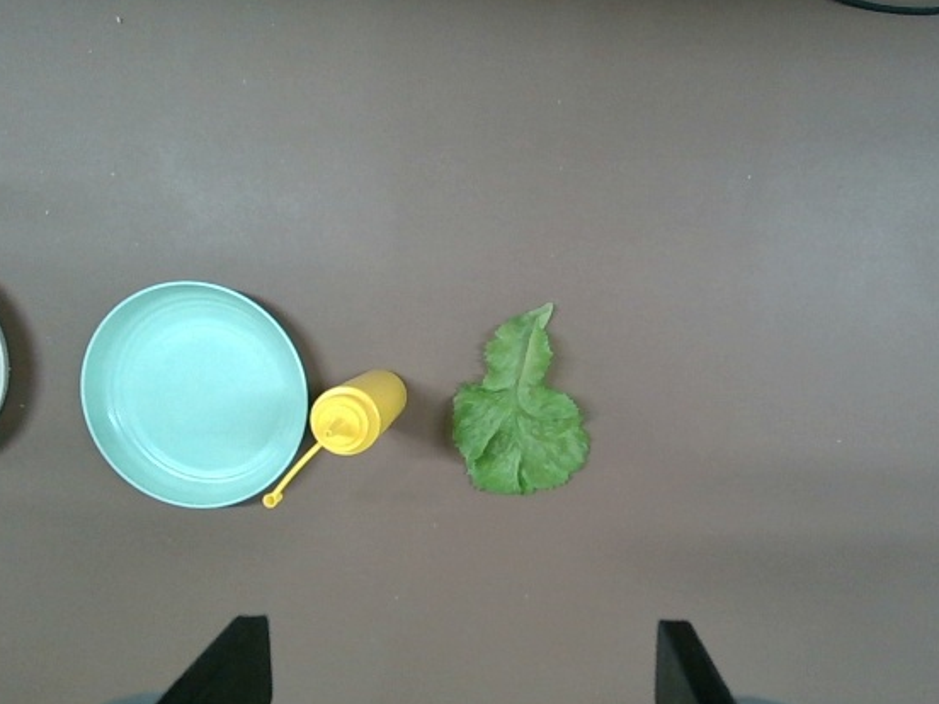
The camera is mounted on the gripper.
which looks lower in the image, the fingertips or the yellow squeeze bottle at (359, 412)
the fingertips

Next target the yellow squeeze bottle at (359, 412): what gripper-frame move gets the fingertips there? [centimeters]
8.8 cm to the left, 1.7 cm up, 27.7 cm forward

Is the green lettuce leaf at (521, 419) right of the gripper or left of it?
right

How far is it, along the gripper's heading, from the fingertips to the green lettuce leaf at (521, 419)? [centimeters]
approx. 41.1 cm

